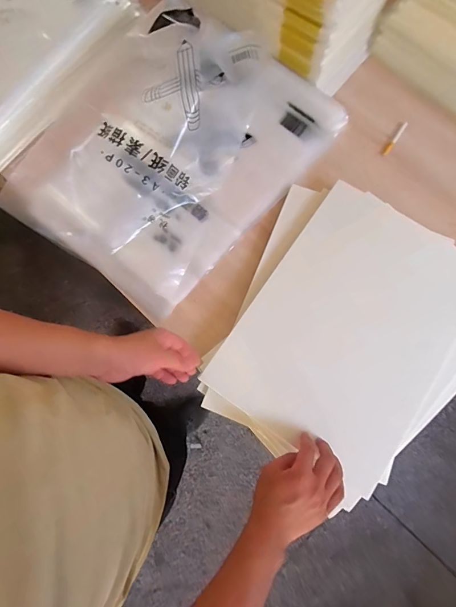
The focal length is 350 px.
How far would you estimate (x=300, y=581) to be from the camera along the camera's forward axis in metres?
1.154

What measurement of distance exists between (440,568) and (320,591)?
38.8cm

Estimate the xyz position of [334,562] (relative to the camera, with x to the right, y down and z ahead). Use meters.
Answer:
(0.370, 0.898, 1.222)

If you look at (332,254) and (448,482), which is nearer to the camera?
(332,254)

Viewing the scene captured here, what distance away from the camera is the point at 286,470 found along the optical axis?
442 mm

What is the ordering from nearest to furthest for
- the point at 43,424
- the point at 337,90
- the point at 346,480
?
the point at 43,424
the point at 346,480
the point at 337,90

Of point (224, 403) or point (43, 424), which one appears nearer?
point (43, 424)

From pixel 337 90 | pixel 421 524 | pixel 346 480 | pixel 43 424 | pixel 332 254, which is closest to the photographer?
pixel 43 424

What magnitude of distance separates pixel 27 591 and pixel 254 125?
67.7cm

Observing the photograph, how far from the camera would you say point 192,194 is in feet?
1.977

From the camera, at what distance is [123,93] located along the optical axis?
0.580m

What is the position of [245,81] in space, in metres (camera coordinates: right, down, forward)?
(0.030, -0.379, 0.602)

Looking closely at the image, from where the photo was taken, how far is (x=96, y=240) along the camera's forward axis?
0.584 meters

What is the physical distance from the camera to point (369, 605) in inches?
45.17

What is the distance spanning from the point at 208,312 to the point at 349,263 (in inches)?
9.68

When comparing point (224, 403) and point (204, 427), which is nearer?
point (224, 403)

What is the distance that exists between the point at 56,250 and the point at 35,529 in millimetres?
1293

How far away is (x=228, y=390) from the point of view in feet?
1.838

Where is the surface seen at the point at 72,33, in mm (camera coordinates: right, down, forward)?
(-272, -473, 617)

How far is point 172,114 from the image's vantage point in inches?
20.71

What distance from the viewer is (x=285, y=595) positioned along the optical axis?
1.152 meters

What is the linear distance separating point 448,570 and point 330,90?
140.5cm

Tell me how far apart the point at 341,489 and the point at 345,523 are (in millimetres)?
962
